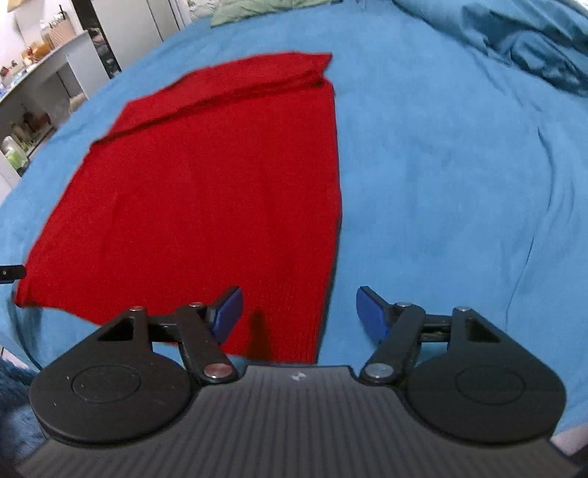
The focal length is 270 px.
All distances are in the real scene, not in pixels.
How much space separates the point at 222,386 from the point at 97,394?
1.20 inches

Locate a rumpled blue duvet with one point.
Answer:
(515, 37)

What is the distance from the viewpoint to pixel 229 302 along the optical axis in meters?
0.113

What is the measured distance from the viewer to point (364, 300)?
0.398 ft

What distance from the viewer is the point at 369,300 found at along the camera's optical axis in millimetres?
115

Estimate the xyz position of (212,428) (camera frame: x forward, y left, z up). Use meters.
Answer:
(0.041, 0.016, -0.038)

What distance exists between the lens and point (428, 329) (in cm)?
8.2

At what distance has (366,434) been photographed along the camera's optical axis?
0.040m

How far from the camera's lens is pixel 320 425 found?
43mm

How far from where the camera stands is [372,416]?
0.045 meters

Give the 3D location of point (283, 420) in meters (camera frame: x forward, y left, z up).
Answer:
(0.045, 0.003, -0.036)

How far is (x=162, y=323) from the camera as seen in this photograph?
0.082 m

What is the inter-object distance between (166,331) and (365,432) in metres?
0.072
